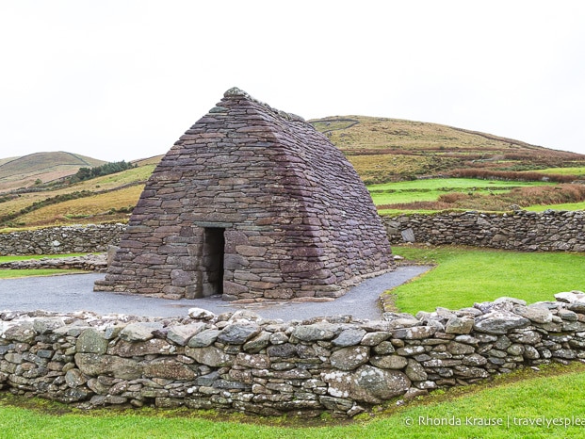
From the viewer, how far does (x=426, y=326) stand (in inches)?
232

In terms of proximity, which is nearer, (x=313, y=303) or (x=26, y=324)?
(x=26, y=324)

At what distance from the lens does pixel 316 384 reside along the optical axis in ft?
19.2

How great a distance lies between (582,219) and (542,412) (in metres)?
16.4

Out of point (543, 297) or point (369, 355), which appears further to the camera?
point (543, 297)

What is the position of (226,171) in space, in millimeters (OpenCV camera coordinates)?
(-2021, -1463, 13855)

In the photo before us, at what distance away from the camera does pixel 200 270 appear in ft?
45.5

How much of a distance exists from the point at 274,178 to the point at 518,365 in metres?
8.84

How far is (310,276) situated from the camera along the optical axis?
12865mm

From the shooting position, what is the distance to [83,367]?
21.5ft

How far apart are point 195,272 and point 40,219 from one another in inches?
1577

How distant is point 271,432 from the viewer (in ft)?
17.8

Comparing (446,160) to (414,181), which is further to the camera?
(446,160)

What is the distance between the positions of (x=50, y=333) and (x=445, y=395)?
5750 mm

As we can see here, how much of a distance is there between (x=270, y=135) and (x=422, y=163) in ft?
174

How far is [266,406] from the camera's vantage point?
5.95 meters

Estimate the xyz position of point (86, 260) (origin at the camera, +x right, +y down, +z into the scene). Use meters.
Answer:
(-9.79, 1.94, 21.61)

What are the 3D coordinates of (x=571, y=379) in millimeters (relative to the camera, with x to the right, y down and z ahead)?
(3597, 2059, 5685)

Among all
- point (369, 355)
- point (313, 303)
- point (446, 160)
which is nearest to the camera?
point (369, 355)

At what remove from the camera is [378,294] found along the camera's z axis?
13.1m

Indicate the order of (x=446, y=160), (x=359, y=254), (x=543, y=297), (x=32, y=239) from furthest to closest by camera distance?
(x=446, y=160)
(x=32, y=239)
(x=359, y=254)
(x=543, y=297)

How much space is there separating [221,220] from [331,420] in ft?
28.4

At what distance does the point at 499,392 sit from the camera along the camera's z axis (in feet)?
18.2
